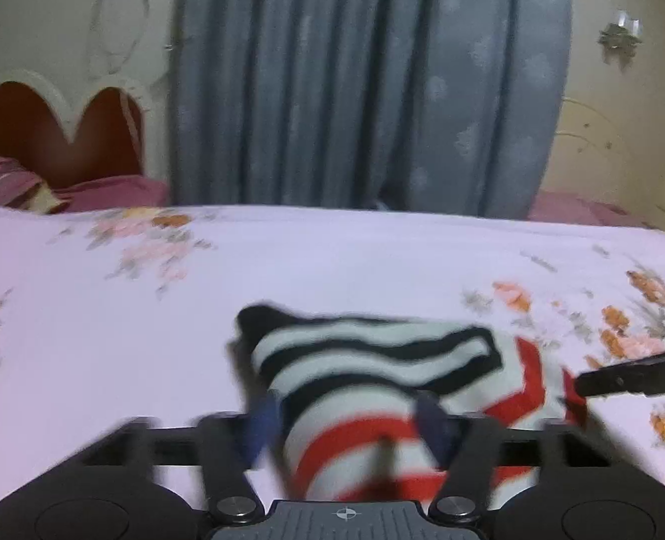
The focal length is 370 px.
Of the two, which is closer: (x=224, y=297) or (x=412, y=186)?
(x=224, y=297)

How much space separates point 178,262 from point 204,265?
0.106 ft

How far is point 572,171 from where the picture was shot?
1.871m

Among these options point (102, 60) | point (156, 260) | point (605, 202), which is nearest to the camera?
point (156, 260)

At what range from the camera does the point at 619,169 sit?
1.918m

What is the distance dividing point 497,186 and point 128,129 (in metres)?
1.696

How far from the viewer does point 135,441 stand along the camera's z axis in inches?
3.18

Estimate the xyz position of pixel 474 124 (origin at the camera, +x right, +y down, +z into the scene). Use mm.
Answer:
(617, -664, 1543)

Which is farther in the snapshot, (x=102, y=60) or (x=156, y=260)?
(x=102, y=60)

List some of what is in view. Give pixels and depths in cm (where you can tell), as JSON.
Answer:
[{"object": "heart-shaped headboard", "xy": [47, 128]}, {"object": "floral bed sheet", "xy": [97, 338], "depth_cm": 29.4}, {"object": "small knitted garment", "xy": [372, 363]}]

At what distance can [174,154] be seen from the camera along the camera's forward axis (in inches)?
60.18

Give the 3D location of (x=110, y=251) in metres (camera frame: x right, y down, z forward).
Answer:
(-0.271, -0.030, 0.413)

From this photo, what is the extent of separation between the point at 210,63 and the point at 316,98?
1.562ft

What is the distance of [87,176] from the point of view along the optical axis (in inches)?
57.41

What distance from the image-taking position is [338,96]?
1.514m

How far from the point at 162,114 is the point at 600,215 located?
234.6 cm

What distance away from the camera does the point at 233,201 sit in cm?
165.9

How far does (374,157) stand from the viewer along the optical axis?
1636 mm
